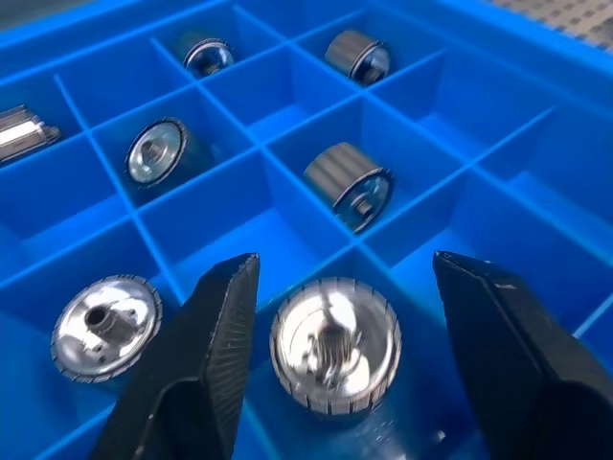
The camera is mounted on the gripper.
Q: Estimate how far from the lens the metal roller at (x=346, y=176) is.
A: 13.5 cm
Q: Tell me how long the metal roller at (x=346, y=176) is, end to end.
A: 3.2 cm
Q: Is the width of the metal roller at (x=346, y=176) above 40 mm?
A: no
